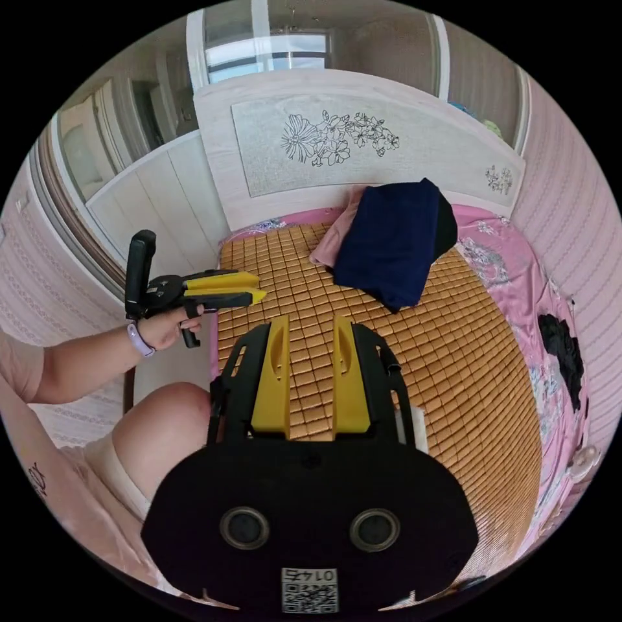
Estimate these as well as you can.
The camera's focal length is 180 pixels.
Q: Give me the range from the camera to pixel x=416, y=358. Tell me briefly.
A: Roughly 37.1 cm.
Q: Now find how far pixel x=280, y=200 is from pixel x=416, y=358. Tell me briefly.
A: roughly 66.3 cm
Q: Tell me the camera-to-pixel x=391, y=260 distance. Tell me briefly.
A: Roughly 39.9 cm.
